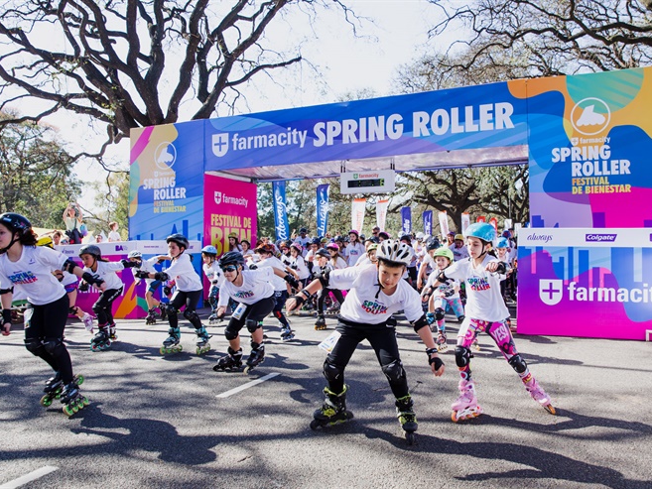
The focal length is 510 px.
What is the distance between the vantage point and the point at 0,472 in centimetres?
389

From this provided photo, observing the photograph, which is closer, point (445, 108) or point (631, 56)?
point (445, 108)

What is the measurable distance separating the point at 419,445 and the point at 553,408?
1.74 m

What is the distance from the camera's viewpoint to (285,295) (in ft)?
32.7

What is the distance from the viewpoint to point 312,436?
458 cm

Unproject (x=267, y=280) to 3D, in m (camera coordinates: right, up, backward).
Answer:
(-0.85, -0.52, -7.38)

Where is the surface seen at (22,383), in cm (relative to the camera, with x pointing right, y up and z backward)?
(-397, -181, -662)

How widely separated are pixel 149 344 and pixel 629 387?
7.59m

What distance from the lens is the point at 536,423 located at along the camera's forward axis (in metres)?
4.85

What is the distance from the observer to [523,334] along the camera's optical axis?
983cm

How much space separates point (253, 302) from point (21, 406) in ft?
9.70

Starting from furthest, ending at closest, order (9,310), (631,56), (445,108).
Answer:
(631,56), (445,108), (9,310)

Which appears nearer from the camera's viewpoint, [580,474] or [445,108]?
[580,474]

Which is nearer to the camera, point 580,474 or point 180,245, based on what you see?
point 580,474

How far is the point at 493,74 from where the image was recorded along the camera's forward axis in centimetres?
2059

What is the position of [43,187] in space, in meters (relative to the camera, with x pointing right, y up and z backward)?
(-11.27, 2.25, -20.20)

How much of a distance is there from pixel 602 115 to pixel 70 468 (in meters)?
10.2

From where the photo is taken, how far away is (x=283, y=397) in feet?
19.1

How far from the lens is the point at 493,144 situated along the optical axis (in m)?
10.7

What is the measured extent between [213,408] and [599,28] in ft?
58.9

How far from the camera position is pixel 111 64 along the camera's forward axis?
21.3m

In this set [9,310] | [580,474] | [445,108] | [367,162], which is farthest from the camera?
[367,162]

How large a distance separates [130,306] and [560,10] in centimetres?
1767
